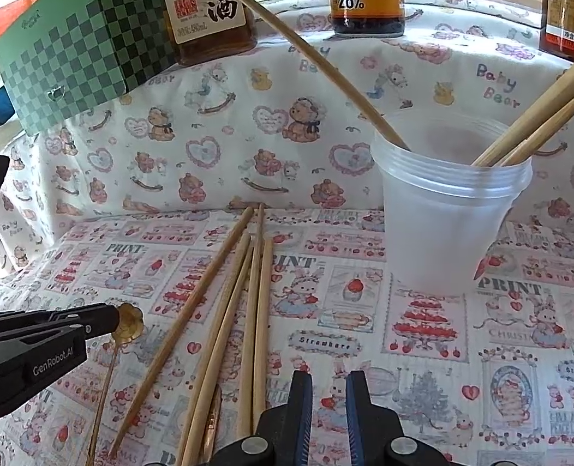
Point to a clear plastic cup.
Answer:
(449, 222)

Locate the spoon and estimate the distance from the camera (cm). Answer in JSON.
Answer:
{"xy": [129, 321], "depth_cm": 21.9}

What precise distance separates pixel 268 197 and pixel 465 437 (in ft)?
0.818

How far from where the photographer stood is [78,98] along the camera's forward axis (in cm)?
25.0

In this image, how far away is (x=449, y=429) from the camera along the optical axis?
137mm

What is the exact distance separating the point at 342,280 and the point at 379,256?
0.121ft

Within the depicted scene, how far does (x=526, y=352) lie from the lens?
15.9cm

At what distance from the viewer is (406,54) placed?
198 mm

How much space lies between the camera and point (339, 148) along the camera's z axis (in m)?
0.261

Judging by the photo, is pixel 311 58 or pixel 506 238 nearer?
pixel 311 58

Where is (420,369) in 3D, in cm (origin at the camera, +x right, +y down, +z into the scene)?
(7.6, 7.7, 16.9)

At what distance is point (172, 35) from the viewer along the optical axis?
0.235m

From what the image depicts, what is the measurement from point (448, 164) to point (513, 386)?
0.132 meters

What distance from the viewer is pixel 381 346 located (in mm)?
187

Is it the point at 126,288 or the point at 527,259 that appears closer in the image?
the point at 527,259

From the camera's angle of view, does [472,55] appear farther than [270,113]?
No

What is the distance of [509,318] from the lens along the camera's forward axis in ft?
0.598

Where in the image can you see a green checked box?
[84, 42]

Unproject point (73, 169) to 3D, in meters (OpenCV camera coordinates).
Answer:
(-0.256, -0.087, 0.340)

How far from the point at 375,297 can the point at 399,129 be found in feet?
0.401
